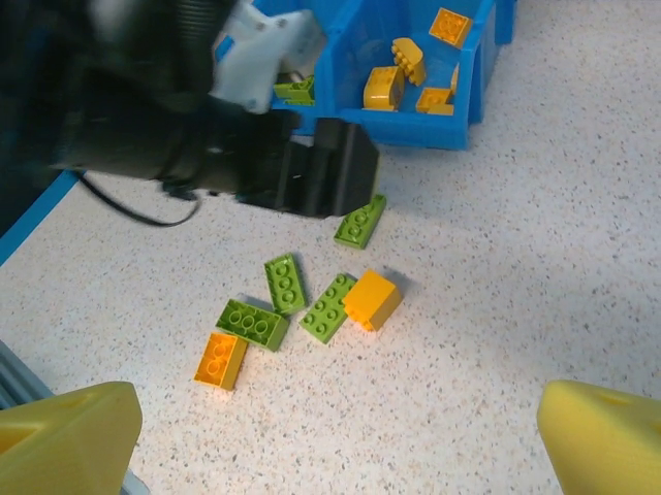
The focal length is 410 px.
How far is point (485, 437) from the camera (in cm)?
29.5
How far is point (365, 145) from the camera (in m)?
0.263
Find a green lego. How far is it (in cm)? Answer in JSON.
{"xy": [287, 294], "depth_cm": 40.2}
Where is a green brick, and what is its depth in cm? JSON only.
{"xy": [326, 315], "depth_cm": 37.2}
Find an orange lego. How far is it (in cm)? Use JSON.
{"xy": [219, 366], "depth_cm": 36.9}
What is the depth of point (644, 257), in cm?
32.3
